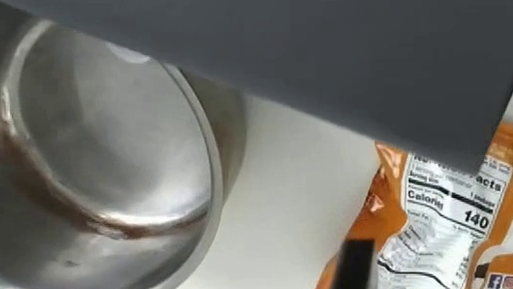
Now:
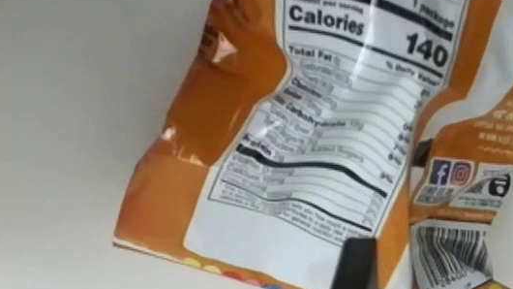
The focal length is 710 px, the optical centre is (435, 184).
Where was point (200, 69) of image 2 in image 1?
[365, 213]
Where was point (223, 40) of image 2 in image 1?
[377, 199]
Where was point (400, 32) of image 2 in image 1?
[461, 210]
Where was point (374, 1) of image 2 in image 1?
[449, 193]
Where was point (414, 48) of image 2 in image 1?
[469, 218]
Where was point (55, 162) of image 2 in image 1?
[287, 256]
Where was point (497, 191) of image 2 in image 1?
out of view
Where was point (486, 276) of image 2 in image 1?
out of view
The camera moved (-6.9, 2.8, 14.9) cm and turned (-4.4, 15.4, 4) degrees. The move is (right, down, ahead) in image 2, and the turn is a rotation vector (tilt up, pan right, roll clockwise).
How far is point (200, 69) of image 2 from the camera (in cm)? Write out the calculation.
In image 1: (365, 213)
Lens distortion: small
With the camera's turn undone = (365, 213) rotated by (4.4, -15.4, -4) degrees = (163, 170)
Shift in y = 170 − 69 = 101 px
Pixels from centre = 170 − 184 = -14 px
Depth = (focal length × move down − pixels from centre × move ahead) / shift = (710 × 2.8 − (-14) × 14.9) / 101 = (1988 − (-208.6)) / 101 = 2196.6 / 101 = 21.7 cm
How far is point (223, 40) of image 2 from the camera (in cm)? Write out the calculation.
In image 1: (377, 199)
Lens distortion: small
With the camera's turn undone = (377, 199) rotated by (4.4, -15.4, -4) degrees = (175, 155)
Shift in y = 155 − 40 = 115 px
Pixels from centre = 155 − 184 = -29 px
Depth = (focal length × move down − pixels from centre × move ahead) / shift = (710 × 2.8 − (-29) × 14.9) / 115 = (1988 − (-432.1)) / 115 = 2420.1 / 115 = 21.0 cm
